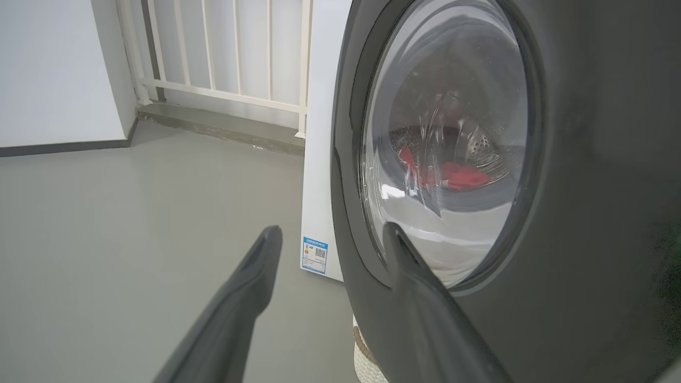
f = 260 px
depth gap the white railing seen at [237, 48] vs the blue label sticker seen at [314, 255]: 55.5 cm
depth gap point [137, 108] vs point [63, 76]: 32.8 cm
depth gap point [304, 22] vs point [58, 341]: 59.3 cm
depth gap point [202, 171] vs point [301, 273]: 35.5 cm
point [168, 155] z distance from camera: 111.9 cm
